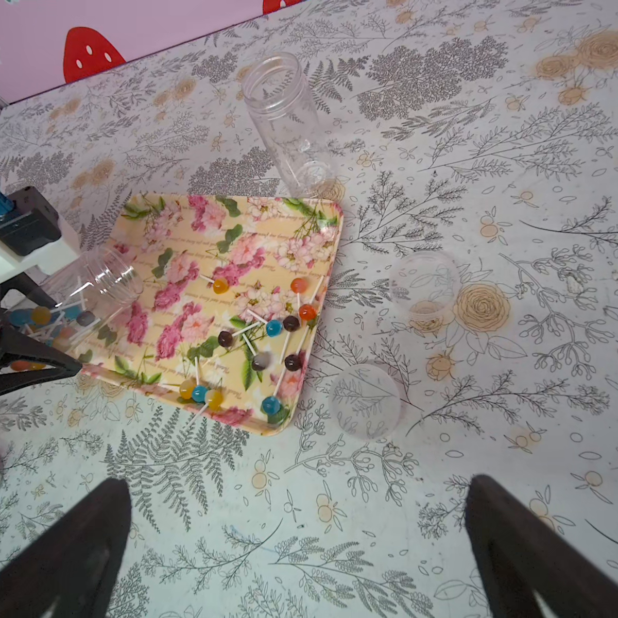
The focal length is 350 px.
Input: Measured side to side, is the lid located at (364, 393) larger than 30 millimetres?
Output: yes
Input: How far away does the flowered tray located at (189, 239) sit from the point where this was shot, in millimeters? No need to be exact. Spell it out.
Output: four hundred six millimetres
